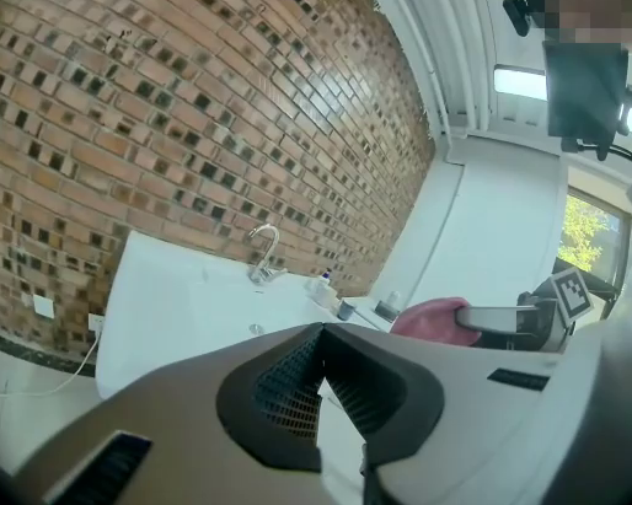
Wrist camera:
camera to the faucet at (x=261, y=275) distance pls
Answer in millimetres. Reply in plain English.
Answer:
Along the camera's viewing axis, the faucet at (x=261, y=275) is 775 mm out.
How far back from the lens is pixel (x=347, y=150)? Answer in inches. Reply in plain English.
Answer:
In this image, the depth of pixel (x=347, y=150) is roughly 34.6 in.
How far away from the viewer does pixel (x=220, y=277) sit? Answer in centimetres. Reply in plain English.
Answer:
The estimated depth of pixel (x=220, y=277) from the camera is 67.7 cm.
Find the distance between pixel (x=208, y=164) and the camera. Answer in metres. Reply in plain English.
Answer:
In this image, the depth of pixel (x=208, y=164) is roughly 0.532 m.
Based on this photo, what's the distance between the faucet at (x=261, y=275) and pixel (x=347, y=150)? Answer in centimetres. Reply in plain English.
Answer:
The straight-line distance between the faucet at (x=261, y=275) and pixel (x=347, y=150) is 76.0 cm.
